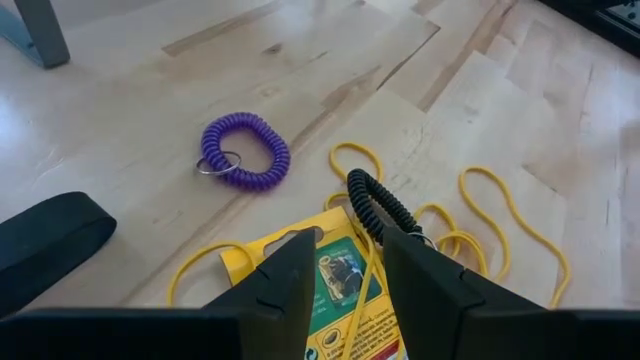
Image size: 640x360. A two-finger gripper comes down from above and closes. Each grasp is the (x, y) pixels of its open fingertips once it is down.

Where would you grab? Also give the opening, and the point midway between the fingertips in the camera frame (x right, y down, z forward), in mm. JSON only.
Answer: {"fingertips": [[181, 143], [306, 162]], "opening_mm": 73, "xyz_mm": [-45, -18, 192]}

